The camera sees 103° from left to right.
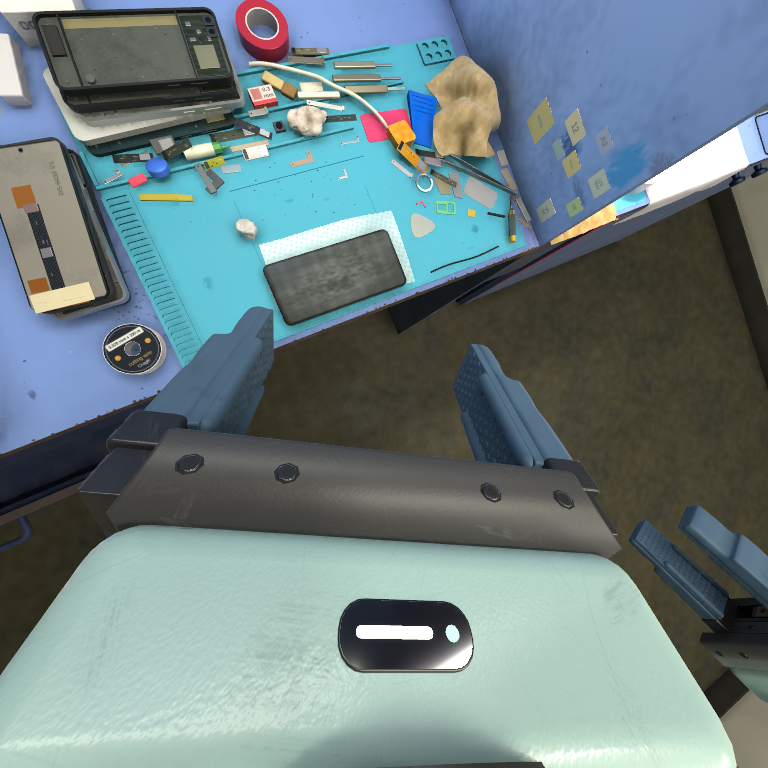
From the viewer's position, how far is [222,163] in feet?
1.149

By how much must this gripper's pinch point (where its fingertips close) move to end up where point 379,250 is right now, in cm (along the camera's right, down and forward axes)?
(0.1, -15.4, 23.3)

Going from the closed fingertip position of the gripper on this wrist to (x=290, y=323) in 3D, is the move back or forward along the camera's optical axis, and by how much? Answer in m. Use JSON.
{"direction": "forward", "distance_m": 0.208}

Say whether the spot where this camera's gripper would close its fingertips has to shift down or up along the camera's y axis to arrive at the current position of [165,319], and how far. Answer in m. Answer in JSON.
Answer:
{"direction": "up", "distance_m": 0.055}

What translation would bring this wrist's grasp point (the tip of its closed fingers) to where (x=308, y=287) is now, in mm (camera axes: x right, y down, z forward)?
(-85, -100, 213)

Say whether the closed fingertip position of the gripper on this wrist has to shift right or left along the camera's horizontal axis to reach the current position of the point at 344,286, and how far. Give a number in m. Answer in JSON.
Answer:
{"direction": "left", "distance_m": 0.043}

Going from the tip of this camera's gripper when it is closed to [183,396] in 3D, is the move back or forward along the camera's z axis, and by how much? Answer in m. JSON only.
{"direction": "back", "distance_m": 0.070}

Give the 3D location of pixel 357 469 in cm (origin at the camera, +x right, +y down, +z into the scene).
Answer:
(-0.6, 1.8, 6.4)

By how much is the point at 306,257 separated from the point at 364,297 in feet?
0.273

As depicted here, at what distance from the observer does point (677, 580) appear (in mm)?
262

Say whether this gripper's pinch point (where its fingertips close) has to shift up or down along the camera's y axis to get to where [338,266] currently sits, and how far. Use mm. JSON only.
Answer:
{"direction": "up", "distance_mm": 129}

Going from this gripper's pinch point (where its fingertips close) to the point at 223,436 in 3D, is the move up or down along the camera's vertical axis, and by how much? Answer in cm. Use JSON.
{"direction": "down", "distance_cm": 2.7}

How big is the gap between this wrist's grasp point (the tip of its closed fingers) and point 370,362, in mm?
1036

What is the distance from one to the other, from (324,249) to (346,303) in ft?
0.230

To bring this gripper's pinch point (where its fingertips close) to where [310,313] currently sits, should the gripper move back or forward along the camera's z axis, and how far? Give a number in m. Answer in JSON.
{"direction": "forward", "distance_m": 0.212}

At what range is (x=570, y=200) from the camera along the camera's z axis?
0.385 metres

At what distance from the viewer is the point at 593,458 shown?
1.422 metres

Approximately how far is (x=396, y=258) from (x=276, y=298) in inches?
6.25

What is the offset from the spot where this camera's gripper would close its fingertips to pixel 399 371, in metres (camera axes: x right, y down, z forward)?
(0.068, -0.034, 1.059)

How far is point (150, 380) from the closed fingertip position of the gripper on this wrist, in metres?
0.312
